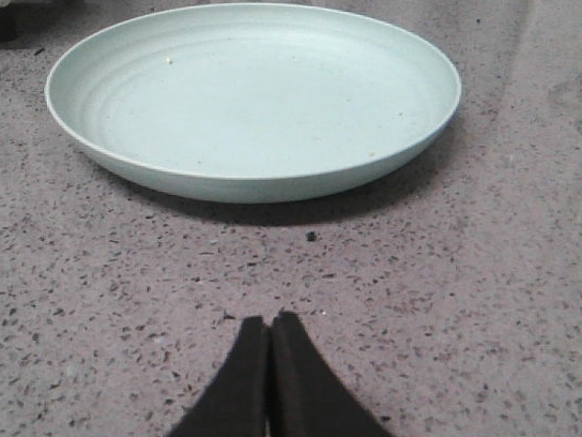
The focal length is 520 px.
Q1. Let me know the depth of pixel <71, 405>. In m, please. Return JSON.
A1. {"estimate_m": 0.146}

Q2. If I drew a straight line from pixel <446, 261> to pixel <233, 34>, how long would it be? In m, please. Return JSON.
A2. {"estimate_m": 0.217}

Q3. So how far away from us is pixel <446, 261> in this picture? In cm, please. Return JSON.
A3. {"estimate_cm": 19.5}

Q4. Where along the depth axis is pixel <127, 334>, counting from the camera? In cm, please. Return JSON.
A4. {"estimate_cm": 16.5}

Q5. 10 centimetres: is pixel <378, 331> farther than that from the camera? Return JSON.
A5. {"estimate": true}

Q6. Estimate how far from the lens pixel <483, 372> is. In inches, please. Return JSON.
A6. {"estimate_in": 6.3}

